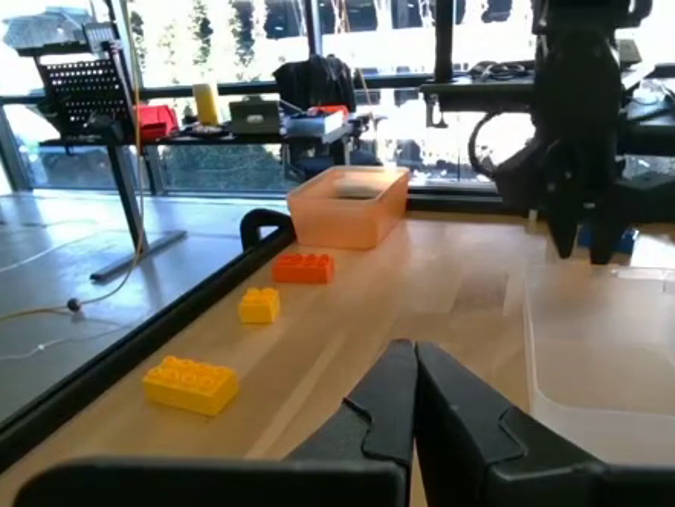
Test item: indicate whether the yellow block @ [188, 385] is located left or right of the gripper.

left

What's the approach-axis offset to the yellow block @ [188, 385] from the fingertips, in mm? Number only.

217

